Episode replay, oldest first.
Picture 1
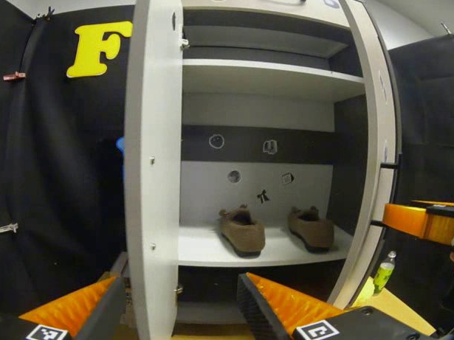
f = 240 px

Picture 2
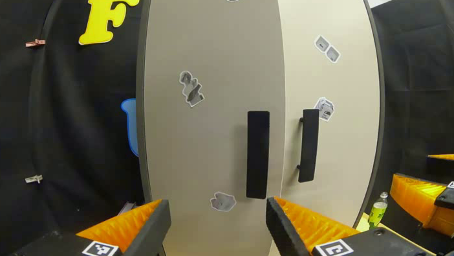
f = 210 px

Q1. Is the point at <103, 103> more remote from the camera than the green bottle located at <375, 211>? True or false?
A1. True

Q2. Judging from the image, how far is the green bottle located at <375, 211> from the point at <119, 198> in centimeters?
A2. About 108.7 cm

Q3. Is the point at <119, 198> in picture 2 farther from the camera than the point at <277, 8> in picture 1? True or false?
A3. True

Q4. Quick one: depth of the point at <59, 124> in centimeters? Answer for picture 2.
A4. About 70.0 cm

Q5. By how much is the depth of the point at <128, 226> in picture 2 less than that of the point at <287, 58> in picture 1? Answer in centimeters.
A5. 57.5 cm

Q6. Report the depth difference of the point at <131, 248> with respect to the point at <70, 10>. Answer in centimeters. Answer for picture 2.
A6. About -55.3 cm

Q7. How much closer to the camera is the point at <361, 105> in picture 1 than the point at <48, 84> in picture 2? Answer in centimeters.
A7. 9.7 cm

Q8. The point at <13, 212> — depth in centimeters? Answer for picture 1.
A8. About 62.0 cm

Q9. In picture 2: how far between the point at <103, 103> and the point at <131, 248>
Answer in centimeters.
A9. About 88.3 cm

